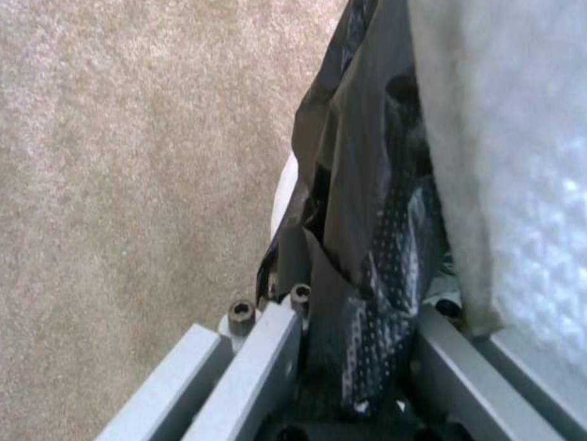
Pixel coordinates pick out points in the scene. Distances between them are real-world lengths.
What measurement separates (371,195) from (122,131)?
1.204ft

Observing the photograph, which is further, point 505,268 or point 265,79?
point 265,79

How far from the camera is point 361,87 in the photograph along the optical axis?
0.077 meters

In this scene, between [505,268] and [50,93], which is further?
[50,93]

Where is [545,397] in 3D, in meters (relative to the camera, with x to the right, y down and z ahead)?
(0.054, 0.028, 0.065)

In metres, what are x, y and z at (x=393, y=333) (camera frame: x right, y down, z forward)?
(0.023, 0.020, 0.072)

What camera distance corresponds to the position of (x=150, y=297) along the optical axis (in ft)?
1.116

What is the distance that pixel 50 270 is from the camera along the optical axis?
0.310 metres

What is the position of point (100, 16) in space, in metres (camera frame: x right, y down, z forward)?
(-0.235, -0.187, 0.371)

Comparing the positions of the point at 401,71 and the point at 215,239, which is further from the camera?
the point at 215,239

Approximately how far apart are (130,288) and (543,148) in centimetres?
36.2

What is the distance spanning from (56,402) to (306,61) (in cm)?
44.5

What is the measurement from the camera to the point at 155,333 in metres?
0.337

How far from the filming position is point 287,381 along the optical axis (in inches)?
3.25

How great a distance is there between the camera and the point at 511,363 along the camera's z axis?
0.072 m

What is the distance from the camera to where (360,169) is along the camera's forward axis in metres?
0.075

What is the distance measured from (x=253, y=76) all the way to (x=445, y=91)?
40.7cm

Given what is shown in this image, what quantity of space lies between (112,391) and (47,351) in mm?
67

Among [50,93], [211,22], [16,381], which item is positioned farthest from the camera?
[211,22]

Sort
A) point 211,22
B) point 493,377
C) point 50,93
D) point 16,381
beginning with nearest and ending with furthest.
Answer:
point 493,377 → point 16,381 → point 50,93 → point 211,22

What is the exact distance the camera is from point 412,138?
0.068 m

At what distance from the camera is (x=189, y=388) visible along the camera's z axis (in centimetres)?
6.8

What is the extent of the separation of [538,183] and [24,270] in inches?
15.76
